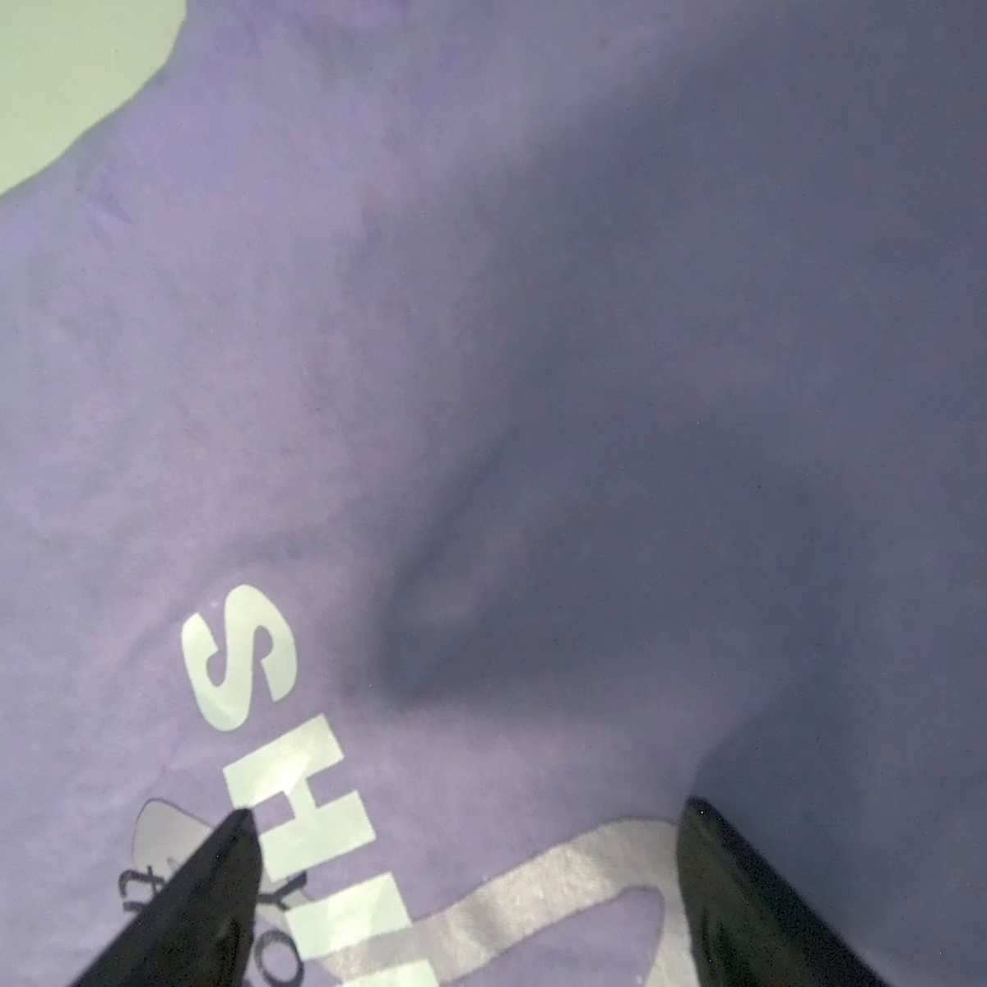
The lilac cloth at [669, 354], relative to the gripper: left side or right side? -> right
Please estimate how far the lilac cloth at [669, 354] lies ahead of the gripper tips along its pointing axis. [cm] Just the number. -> 3.5
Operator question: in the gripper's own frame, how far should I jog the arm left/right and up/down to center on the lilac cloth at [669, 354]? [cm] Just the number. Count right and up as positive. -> 3.8, 6.8
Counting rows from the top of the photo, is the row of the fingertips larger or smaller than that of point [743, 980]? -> smaller
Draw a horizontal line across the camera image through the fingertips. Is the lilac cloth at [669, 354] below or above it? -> above
